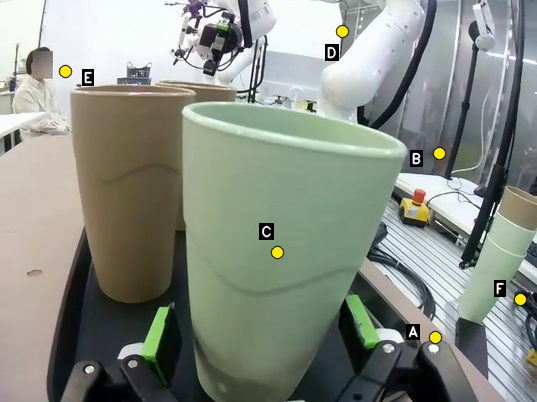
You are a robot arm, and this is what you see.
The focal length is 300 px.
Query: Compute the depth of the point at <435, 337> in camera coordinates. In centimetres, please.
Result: 22.4
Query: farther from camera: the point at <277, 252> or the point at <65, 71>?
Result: point at <65, 71>
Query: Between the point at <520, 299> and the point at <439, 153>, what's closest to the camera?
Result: point at <520, 299>
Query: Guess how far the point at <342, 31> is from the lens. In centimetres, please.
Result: 322.4
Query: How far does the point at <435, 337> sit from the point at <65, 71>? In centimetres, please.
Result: 349.2
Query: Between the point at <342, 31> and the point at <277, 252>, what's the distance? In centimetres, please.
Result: 393.0
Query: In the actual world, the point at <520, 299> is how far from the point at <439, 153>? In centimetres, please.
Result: 269.1
